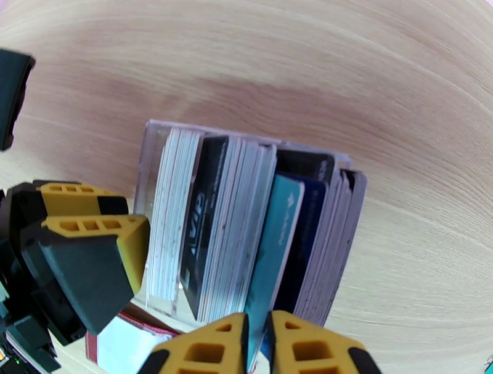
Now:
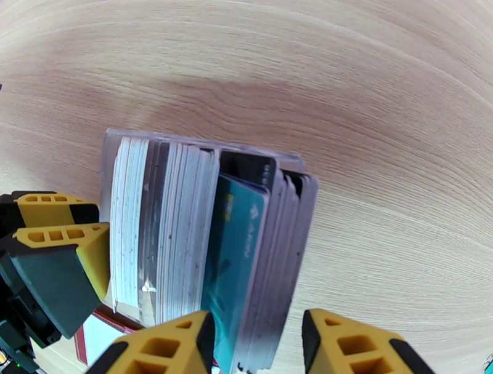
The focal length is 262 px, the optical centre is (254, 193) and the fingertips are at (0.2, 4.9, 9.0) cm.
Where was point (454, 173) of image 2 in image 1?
[463, 179]
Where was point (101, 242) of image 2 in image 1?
[139, 234]
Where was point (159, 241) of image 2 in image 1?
[212, 231]
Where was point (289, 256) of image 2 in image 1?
[340, 244]
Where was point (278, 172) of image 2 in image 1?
[336, 168]
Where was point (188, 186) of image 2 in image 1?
[245, 178]
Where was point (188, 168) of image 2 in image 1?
[247, 161]
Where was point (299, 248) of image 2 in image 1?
[349, 237]
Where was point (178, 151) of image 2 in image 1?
[237, 144]
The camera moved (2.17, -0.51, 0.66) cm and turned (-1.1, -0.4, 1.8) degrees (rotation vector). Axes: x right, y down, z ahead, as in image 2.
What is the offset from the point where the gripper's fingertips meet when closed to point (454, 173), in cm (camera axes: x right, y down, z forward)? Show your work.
Match in image 1: (463, 179)
Lens distortion: too large to triangulate
Depth by eye: about 15.2 cm
Right of the camera: about 15.4 cm
Down from the camera: about -1.5 cm
From the fingertips = (right, down, depth) - fingertips = (15.4, -1.5, 15.2) - (0.2, 4.9, 9.0) = (15.2, -6.4, 6.2) cm
Between the fingers? no
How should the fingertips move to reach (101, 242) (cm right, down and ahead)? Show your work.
Match in image 1: (139, 234)
Lens distortion: too large to triangulate
Depth by eye: about 11.2 cm
Right of the camera: about -7.7 cm
Down from the camera: about 2.5 cm
From the fingertips = (right, down, depth) - fingertips = (-7.7, 2.5, 11.2) - (0.2, 4.9, 9.0) = (-7.9, -2.4, 2.2) cm
Between the fingers? no
